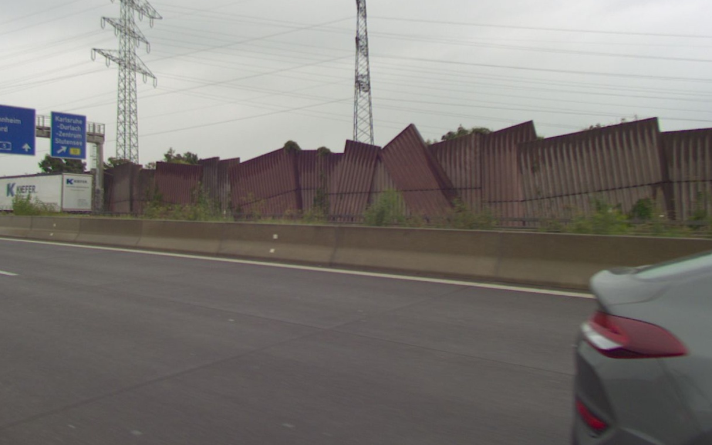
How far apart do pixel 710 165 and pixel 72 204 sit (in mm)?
38567

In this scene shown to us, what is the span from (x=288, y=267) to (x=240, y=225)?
2.85 meters

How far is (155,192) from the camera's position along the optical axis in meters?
50.4

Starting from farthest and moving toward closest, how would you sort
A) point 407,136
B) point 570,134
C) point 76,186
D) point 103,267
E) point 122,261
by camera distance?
point 76,186
point 407,136
point 570,134
point 122,261
point 103,267

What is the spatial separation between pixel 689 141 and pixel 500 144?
8490mm

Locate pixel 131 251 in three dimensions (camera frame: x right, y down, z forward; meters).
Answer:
(-6.11, 0.78, 15.46)

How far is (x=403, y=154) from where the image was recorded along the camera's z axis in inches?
1403

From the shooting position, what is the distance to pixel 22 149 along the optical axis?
48.0 metres

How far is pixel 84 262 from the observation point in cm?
1278

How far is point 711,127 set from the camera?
27.3m

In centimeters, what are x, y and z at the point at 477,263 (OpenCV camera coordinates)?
(205, 68, 1041)

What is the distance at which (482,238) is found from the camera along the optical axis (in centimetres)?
1043

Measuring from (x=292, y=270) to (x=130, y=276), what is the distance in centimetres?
313

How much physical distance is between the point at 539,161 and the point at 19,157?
1652 inches

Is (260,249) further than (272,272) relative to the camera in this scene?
Yes

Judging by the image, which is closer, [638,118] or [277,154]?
[638,118]

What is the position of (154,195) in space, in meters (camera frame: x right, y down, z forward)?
(-17.91, -2.34, 50.47)

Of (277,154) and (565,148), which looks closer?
(565,148)

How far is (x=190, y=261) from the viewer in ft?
42.6

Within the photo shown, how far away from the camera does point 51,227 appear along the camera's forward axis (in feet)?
62.0

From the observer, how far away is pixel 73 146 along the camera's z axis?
2039 inches

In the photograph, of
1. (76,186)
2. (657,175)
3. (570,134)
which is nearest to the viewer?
(657,175)

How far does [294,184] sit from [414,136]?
32.1ft
